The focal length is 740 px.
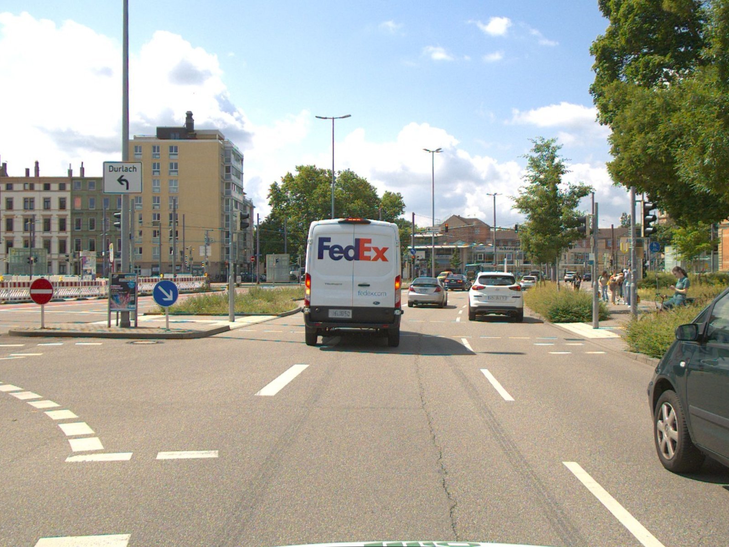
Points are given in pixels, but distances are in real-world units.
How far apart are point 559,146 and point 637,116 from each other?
4.05 metres

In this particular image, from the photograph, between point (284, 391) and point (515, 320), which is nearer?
point (284, 391)

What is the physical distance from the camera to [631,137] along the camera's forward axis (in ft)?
88.0

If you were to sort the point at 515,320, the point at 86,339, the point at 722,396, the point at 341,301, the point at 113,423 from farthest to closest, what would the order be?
1. the point at 515,320
2. the point at 86,339
3. the point at 341,301
4. the point at 113,423
5. the point at 722,396

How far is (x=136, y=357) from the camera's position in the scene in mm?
12977

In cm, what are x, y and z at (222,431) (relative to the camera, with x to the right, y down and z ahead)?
(-136, 144, 707)

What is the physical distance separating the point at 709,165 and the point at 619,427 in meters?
5.12

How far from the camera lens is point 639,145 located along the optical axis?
84.5ft

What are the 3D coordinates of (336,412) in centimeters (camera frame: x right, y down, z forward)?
(-31, 146, 814)

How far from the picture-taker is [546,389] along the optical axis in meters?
10.0

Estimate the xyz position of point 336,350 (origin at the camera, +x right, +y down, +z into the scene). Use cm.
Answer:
(-57, 146, 1466)

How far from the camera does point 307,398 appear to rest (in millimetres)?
9039

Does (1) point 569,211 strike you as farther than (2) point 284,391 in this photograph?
Yes

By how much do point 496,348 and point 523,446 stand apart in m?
8.82

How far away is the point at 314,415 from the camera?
7981mm

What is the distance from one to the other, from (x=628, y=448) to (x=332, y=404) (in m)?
3.47

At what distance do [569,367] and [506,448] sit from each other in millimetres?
6251

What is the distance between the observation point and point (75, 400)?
8.76 metres

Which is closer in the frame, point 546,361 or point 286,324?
point 546,361

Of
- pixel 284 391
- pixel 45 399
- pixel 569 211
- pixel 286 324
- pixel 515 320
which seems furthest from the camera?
pixel 569 211

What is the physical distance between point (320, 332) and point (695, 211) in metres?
17.2

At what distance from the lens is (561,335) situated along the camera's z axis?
1929cm

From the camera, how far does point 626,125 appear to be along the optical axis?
88.1 ft
